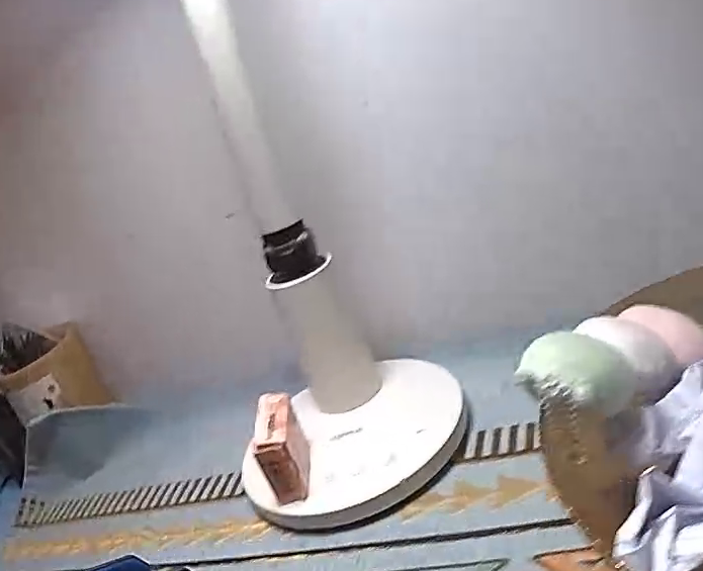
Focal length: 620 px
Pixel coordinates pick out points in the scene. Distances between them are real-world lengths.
range pixel (71, 440) to pixel (83, 145) - 0.251 m
range pixel (349, 251) to pixel (184, 361) - 0.189 m
range pixel (516, 300) to pixel (351, 348) - 0.126 m
farther from lens, pixel (278, 90) or pixel (184, 361) - pixel (184, 361)
